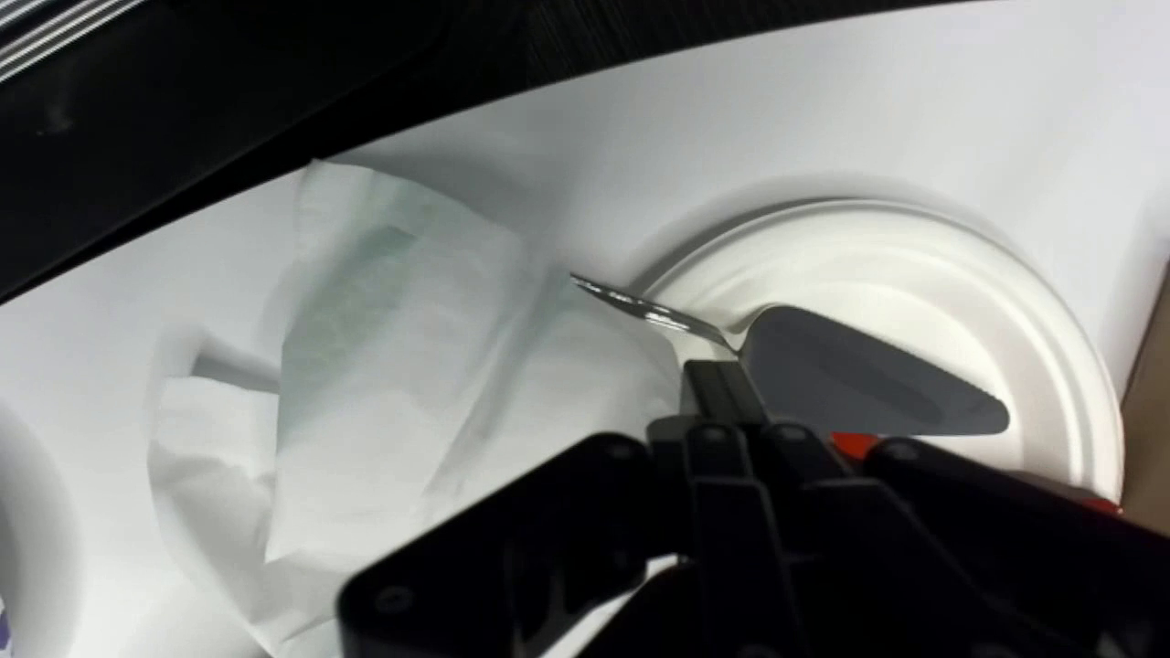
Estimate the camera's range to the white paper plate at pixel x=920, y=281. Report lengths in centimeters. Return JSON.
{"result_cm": 26.2}

